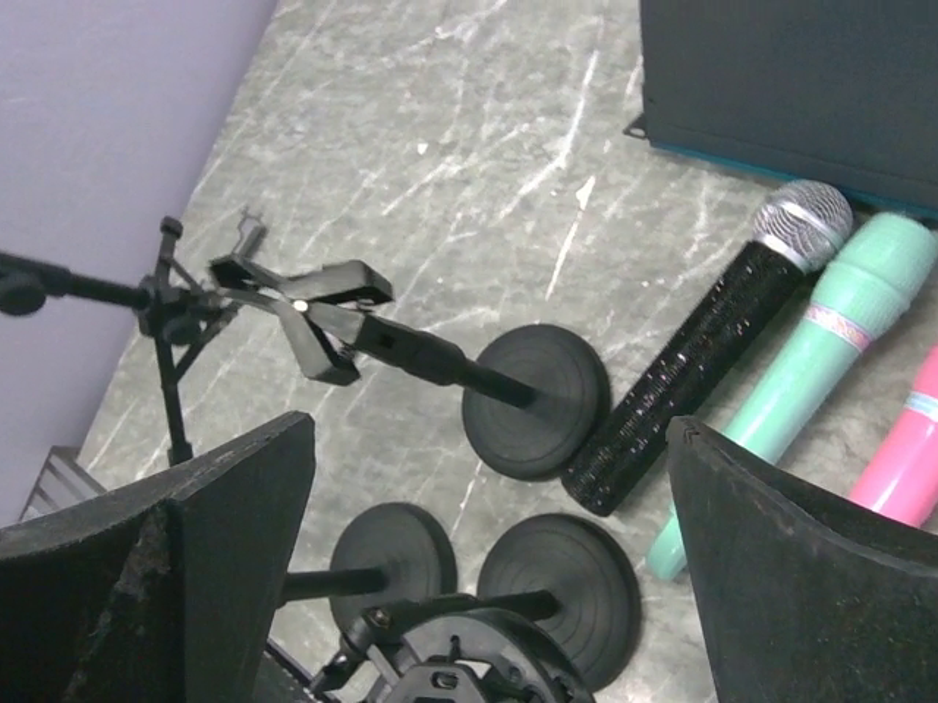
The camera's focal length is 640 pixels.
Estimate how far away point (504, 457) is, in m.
0.43
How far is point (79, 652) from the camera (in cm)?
7.0
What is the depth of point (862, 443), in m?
0.35
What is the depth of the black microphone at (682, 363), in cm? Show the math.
Actual span ≈ 22.8 cm
Edge pixels: (570, 494), (833, 189)
Span in the image = √((833 - 570)² + (494 - 189)²) = 403 px
Distance = focal length × actual span / span in the image = 640 × 22.8 / 403 = 36.2 cm
